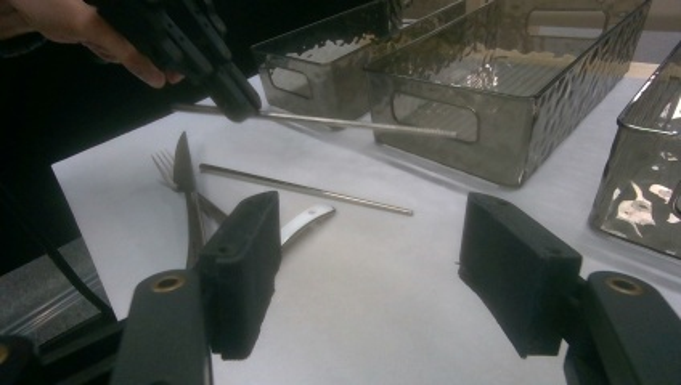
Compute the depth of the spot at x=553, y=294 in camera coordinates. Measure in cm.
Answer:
7 centimetres
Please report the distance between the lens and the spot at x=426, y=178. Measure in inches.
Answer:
12 inches
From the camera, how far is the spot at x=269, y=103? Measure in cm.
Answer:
48 centimetres
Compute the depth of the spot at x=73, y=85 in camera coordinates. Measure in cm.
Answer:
95 centimetres
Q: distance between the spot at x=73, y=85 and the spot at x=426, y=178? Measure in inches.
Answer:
42 inches
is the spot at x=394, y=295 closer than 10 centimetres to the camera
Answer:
Nope
